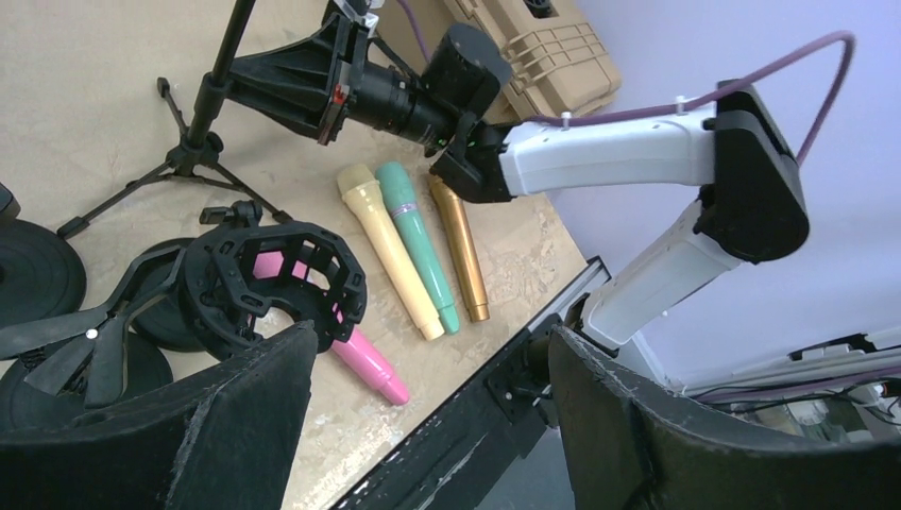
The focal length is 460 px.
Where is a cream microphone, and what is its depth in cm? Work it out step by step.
Pixel: (358, 185)
Opposite edges: (349, 168), (434, 338)
Size in the image = sqrt((434 - 349)**2 + (338 - 168)**2) = 190 px
Real size ~ 22.9 cm
Depth = focal length * real size / size in the image = 460 * 22.9 / 190 = 55.4 cm
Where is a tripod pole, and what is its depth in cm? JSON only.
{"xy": [214, 84], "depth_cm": 34.9}
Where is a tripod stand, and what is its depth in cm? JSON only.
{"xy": [198, 148], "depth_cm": 41.3}
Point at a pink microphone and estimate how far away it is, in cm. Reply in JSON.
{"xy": [364, 353], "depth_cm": 47.8}
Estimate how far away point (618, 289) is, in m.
0.501
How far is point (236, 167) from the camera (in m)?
0.502
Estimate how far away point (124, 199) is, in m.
0.423
